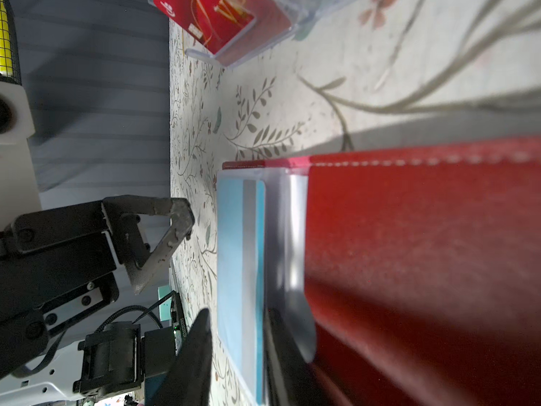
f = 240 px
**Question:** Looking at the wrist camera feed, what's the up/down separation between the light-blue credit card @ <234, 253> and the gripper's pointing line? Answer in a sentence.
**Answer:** You need 0.5 cm up.

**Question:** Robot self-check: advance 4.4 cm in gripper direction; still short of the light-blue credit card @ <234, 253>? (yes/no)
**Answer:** no

